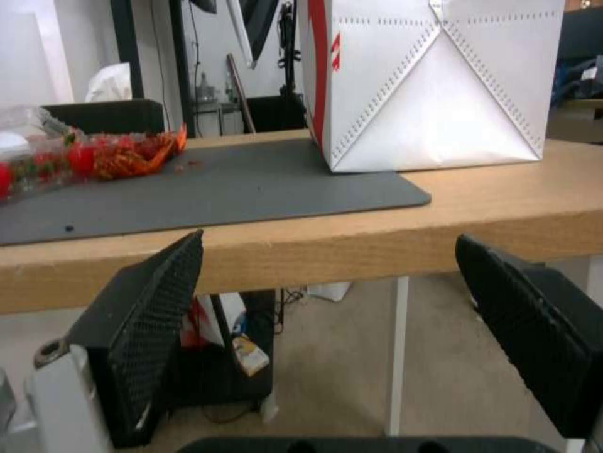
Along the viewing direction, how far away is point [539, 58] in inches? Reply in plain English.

Point [539, 58] sits about 10.4 inches away.

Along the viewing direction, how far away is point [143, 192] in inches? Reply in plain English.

Point [143, 192] sits about 11.0 inches away.

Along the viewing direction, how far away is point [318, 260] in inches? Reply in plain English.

Point [318, 260] sits about 6.6 inches away.

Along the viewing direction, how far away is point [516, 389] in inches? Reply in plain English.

Point [516, 389] sits about 44.0 inches away.

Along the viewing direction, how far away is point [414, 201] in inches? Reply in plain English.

Point [414, 201] sits about 7.8 inches away.

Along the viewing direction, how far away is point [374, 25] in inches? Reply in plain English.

Point [374, 25] sits about 10.0 inches away.

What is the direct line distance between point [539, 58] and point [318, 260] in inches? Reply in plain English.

Best guess: 10.0 inches.

